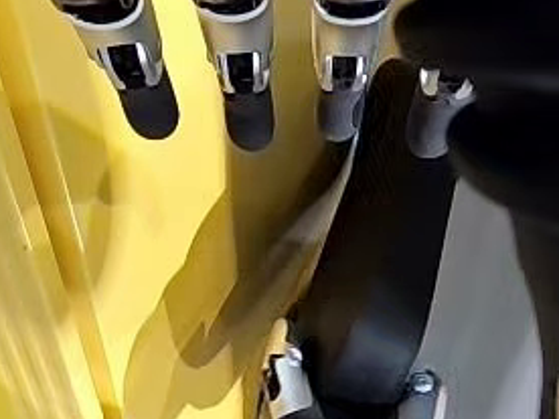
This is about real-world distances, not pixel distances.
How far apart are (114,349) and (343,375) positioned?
9.4 centimetres

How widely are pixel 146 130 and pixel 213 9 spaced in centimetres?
3.8

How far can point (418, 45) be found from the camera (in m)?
0.07

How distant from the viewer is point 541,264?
2.52 inches

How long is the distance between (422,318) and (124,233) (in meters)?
0.12

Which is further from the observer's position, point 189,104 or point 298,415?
point 189,104

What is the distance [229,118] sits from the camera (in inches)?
7.11

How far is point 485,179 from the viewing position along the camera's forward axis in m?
0.07

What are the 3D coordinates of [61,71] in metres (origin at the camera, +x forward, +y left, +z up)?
(0.197, 0.065, 0.041)

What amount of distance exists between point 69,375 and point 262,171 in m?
0.15

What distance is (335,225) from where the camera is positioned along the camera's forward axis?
0.998 feet

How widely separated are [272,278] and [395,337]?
0.505 ft

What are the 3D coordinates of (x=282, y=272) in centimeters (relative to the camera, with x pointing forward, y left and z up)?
(40.8, -0.2, -4.2)

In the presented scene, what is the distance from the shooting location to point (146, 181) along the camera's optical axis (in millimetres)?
249

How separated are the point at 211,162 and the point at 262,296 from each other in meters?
0.13

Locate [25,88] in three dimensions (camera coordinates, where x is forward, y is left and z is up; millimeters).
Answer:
(189, 74, 35)

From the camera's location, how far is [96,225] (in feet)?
0.75

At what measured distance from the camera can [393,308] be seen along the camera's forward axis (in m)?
0.25

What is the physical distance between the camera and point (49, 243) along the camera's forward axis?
0.22 meters
